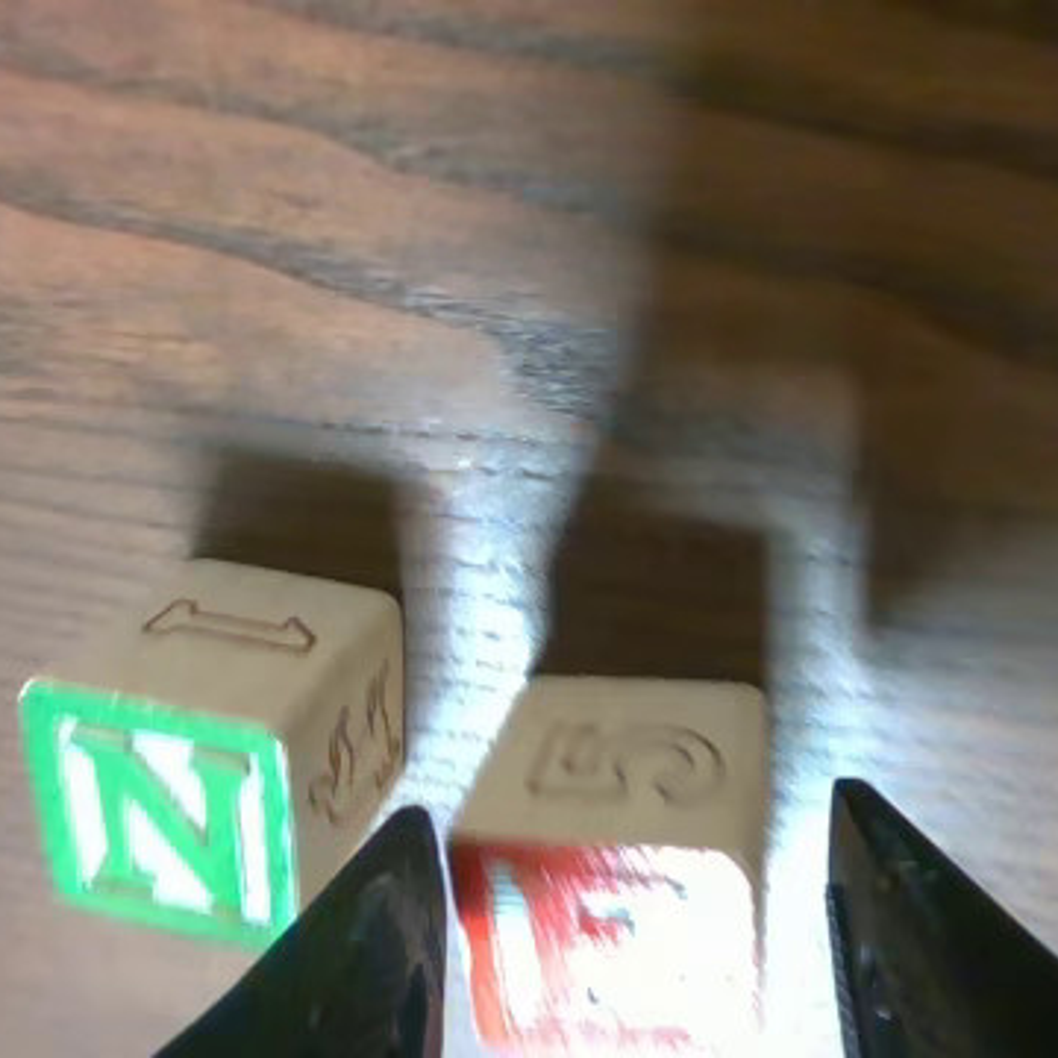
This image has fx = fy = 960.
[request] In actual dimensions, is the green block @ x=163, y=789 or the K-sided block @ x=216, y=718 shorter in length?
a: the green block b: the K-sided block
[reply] a
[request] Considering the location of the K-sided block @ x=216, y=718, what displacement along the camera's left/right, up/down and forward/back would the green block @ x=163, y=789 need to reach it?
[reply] right 0.007 metres, up 0.008 metres, back 0.004 metres
